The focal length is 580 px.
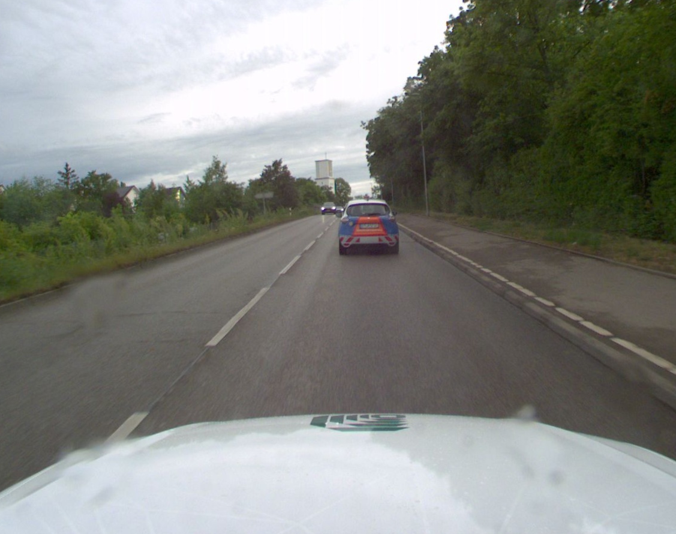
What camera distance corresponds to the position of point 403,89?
52.2 m

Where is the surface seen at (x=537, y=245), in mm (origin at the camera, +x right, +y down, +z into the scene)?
(5071, -578, 14665)

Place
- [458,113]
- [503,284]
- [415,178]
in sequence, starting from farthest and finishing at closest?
[415,178] → [458,113] → [503,284]

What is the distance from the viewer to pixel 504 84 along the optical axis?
827 inches

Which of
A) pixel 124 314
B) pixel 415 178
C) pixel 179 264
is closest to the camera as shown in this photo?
pixel 124 314

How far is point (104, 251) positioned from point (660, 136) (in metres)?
13.6

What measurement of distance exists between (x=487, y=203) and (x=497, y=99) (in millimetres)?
5302

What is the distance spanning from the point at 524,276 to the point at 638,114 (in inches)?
216

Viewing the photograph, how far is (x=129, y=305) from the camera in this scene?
9213 millimetres

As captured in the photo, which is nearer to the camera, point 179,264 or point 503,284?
point 503,284

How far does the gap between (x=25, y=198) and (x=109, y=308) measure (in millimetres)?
81673

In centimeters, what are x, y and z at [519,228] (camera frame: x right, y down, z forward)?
(598, -127, 1901)

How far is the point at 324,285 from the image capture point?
10.5 metres

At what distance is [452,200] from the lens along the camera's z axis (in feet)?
127

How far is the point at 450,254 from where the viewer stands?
14.2 meters

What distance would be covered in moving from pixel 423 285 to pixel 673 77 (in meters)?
7.05

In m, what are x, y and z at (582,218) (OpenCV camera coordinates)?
(6.99, -1.41, 16.44)

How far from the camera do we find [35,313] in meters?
8.84

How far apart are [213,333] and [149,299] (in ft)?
10.3

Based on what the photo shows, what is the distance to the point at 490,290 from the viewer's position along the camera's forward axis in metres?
9.42

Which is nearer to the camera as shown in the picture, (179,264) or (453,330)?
(453,330)

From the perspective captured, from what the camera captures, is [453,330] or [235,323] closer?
[453,330]

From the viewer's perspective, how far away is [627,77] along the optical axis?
552 inches
